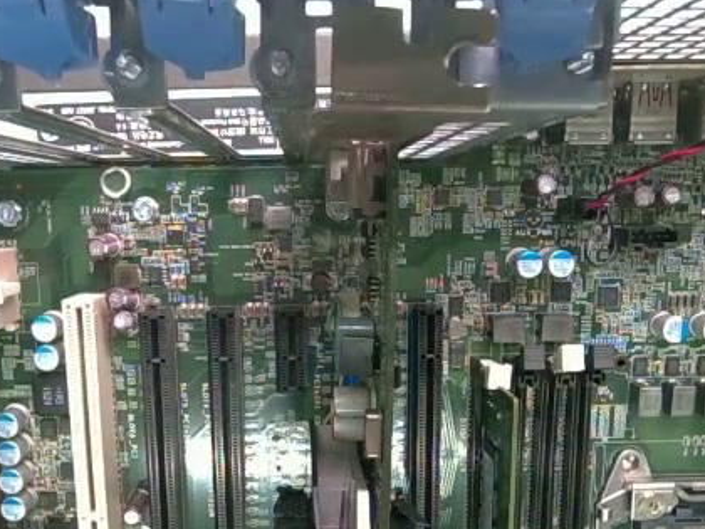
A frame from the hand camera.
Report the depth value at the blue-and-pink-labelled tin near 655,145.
not found
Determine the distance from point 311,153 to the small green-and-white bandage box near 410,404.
not in frame
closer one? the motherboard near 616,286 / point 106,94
point 106,94
